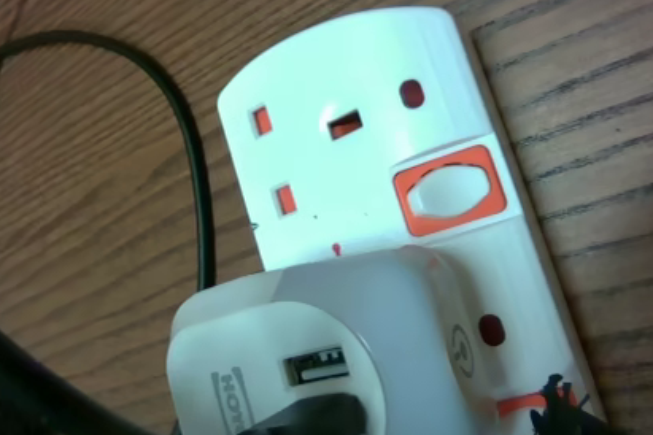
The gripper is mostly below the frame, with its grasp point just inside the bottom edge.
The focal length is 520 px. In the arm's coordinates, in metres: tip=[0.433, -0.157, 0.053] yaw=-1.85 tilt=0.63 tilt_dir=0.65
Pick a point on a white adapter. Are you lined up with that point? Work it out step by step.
White adapter: at (337, 326)
Spot straight below the gripper: (297, 419)
Error right in the image ≈ 0.009 m
Error up in the image ≈ 0.019 m
Image right, in the arm's axes = (cos(yaw), sin(yaw)) = (cos(-1.85), sin(-1.85)) = (-0.276, -0.961)
Image up, in the arm's axes = (-sin(yaw), cos(yaw)) = (0.961, -0.276)
Move = error right × image right + error up × image up = 0.009 × (-0.276, -0.961) + 0.019 × (0.961, -0.276) = (0.016, -0.014) m
Target = tip + move = (0.433, -0.157) + (0.016, -0.014) = (0.449, -0.171) m
Length of the move = √(0.016² + (-0.014)²) = 0.021 m
Lined up (within 0.02 m)? 0.021 ≥ 0.02, so no
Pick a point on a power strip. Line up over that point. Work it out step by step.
Power strip: at (374, 154)
Spot straight below the gripper: (297, 419)
Error right in the image ≈ 0.002 m
Error up in the image ≈ 0.052 m
Image right, in the arm's axes = (cos(yaw), sin(yaw)) = (cos(-1.85), sin(-1.85)) = (-0.276, -0.961)
Image up, in the arm's axes = (-sin(yaw), cos(yaw)) = (0.961, -0.276)
Move = error right × image right + error up × image up = 0.002 × (-0.276, -0.961) + 0.052 × (0.961, -0.276) = (0.049, -0.016) m
Target = tip + move = (0.433, -0.157) + (0.049, -0.016) = (0.482, -0.173) m
Length of the move = √(0.049² + (-0.016)²) = 0.052 m
Lined up before the move (within 0.02 m)? 0.052 ≥ 0.02, so no
